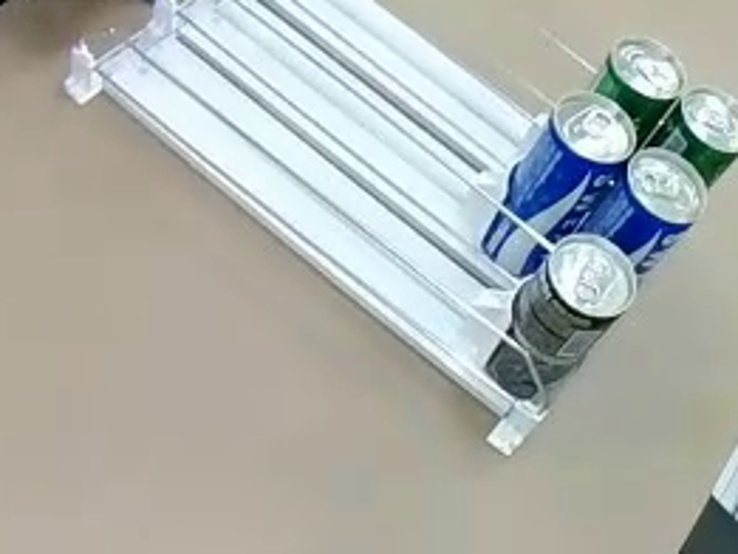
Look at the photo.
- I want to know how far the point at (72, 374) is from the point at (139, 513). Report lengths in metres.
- around 0.09 m
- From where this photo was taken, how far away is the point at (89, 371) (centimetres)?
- around 58 cm
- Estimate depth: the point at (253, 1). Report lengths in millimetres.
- around 756 mm
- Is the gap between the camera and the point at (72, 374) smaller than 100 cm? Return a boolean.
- true
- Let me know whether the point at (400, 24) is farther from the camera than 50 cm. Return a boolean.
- true
